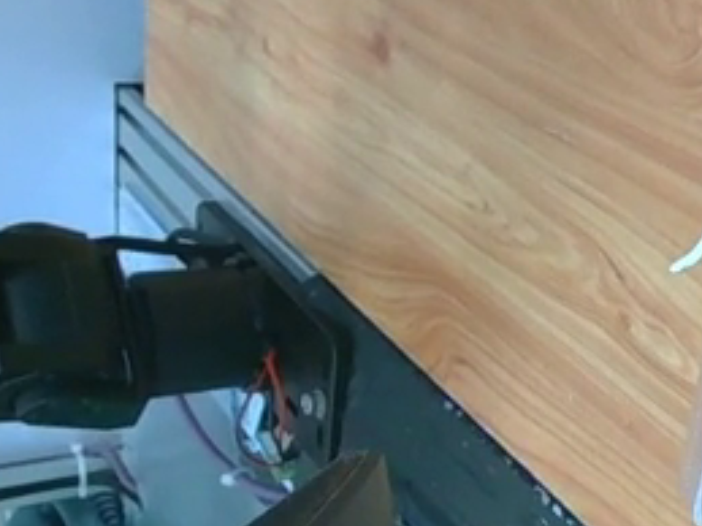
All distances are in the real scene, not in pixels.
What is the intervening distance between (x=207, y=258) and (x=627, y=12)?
34.0 cm

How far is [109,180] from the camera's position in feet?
2.906

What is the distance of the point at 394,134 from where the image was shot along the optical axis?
0.480m

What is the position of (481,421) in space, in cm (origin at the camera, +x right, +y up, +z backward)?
(4.9, -5.9, -43.3)

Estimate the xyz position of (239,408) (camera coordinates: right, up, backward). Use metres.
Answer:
(-0.059, -0.083, -0.680)

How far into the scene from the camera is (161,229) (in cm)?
80.2

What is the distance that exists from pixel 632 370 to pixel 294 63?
28.4 centimetres

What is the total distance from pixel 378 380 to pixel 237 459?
0.208m

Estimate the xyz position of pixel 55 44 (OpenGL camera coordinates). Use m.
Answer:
(-0.189, 0.143, -0.833)

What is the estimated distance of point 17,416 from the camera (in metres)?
0.544

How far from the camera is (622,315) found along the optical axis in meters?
0.345

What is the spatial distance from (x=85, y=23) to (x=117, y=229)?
0.149 m

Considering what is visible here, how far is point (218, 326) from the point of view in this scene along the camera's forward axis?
23.07 inches

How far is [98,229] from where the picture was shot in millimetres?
898

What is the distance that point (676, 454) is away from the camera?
0.324 meters

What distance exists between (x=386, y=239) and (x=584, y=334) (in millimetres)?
148

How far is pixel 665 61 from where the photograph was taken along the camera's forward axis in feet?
1.042
